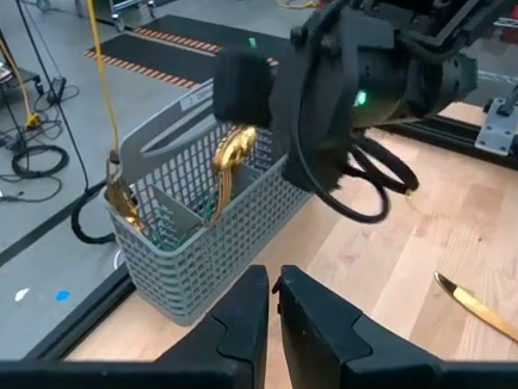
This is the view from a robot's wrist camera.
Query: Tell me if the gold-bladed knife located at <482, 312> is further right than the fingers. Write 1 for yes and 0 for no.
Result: 1
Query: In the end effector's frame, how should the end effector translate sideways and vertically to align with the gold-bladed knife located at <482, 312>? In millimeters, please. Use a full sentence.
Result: To center the gold-bladed knife located at <482, 312> on the tool axis, the gripper moves 269 millimeters to the right and 198 millimeters down.
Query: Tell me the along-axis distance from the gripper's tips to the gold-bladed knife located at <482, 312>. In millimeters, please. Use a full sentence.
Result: In the pointing direction, the distance still to close between the jaws and the gold-bladed knife located at <482, 312> is 285 millimeters.
